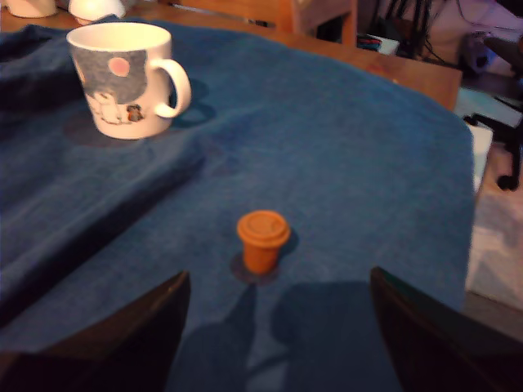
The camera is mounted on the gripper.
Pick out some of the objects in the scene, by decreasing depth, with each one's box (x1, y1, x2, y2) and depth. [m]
1. blue tablecloth: [0, 22, 474, 392]; 0.306 m
2. white mug: [67, 22, 191, 139]; 0.305 m

